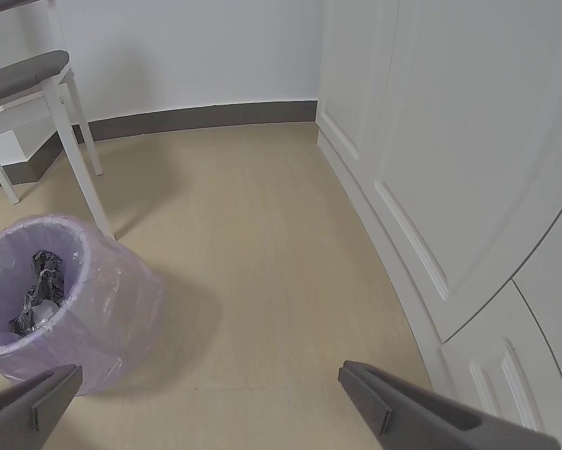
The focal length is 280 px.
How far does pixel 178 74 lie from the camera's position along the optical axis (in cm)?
93.4

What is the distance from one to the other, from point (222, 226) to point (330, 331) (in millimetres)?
355

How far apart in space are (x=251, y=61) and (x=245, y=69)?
1.54 inches

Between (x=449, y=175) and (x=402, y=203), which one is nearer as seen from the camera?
(x=449, y=175)

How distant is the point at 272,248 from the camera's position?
25.79 inches

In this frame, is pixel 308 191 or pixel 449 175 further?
pixel 308 191

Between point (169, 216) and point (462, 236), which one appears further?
point (169, 216)

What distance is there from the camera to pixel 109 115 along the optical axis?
96.1 cm

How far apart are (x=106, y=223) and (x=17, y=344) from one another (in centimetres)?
43.1

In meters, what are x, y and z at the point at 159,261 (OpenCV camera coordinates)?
(-0.272, 0.082, 0.590)

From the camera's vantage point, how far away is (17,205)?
0.679 metres

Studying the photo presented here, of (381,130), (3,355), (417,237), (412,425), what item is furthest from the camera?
(381,130)

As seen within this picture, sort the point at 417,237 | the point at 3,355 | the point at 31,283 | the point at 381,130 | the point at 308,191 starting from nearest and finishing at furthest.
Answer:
1. the point at 3,355
2. the point at 31,283
3. the point at 417,237
4. the point at 381,130
5. the point at 308,191

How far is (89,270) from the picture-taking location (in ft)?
0.890

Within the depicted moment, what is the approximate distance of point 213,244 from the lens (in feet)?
2.112

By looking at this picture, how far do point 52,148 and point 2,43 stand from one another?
46.1 centimetres

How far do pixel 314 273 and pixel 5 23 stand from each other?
126.0cm

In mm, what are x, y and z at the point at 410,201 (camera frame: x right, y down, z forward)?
(239, -42, 513)

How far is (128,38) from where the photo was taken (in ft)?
2.598

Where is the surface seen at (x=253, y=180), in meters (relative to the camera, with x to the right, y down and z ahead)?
(-0.079, -0.133, 0.846)

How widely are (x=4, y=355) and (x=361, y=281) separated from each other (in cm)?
62.3

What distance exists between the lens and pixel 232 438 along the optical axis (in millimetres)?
360

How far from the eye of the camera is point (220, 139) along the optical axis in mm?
1036
